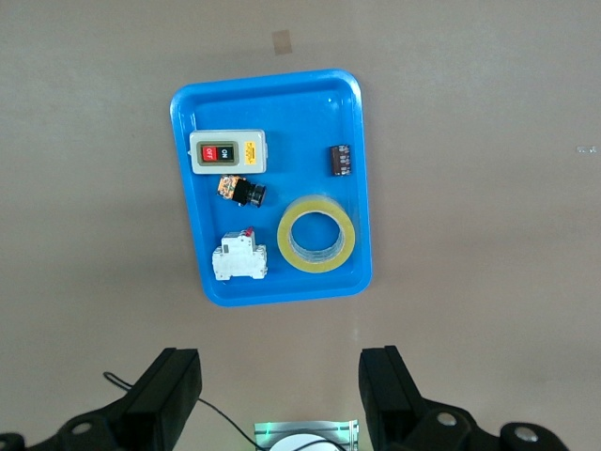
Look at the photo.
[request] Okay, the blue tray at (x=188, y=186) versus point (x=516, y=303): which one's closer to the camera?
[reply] the blue tray at (x=188, y=186)
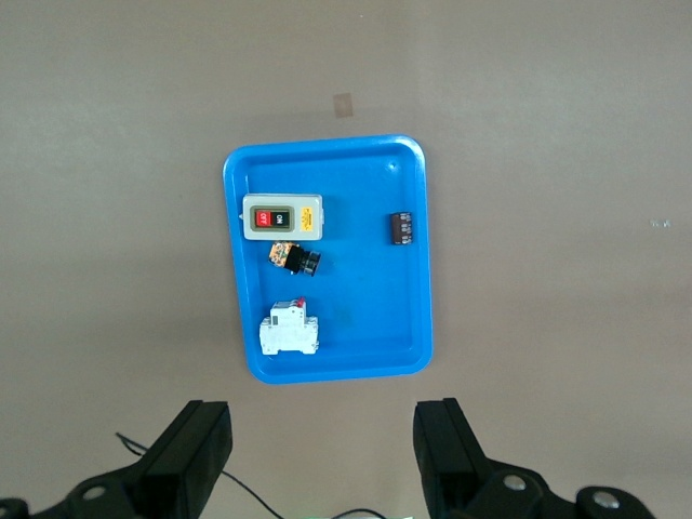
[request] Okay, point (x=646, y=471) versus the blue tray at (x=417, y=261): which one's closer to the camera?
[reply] the blue tray at (x=417, y=261)
